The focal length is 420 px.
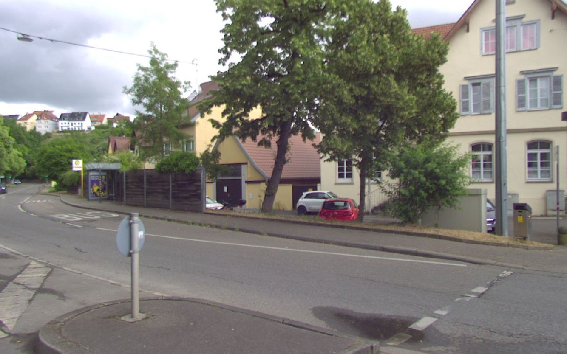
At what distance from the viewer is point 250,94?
17.3m

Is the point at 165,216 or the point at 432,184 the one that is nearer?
the point at 432,184

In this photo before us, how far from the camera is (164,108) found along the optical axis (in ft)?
71.1

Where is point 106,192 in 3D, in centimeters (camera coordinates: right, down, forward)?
(-1379, 116, 3271)

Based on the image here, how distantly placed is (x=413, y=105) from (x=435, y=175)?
196cm

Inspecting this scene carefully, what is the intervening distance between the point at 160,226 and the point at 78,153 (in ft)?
157

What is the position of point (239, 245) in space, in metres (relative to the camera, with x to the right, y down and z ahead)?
(-1.14, 1.69, 10.78)

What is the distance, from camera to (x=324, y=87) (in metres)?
12.5

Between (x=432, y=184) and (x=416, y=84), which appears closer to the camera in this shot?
(x=432, y=184)

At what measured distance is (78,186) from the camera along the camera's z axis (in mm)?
45856

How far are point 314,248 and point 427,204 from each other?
160 inches

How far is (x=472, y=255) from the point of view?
859 centimetres

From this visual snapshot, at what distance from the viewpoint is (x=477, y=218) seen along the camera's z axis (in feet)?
42.3

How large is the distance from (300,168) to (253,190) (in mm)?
5451

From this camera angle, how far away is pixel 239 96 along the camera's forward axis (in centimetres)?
1770

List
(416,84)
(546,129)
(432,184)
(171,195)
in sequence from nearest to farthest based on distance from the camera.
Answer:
1. (432,184)
2. (416,84)
3. (171,195)
4. (546,129)

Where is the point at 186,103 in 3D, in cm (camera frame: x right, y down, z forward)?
(-542, -399, 2344)

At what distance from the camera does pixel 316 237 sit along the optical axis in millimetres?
11256

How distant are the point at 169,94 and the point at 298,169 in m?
16.6

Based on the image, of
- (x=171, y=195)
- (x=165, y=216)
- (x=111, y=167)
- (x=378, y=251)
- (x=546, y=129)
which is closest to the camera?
(x=378, y=251)

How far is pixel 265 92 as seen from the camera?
56.1 feet

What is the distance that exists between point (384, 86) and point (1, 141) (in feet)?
246

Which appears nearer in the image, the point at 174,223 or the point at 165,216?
the point at 174,223
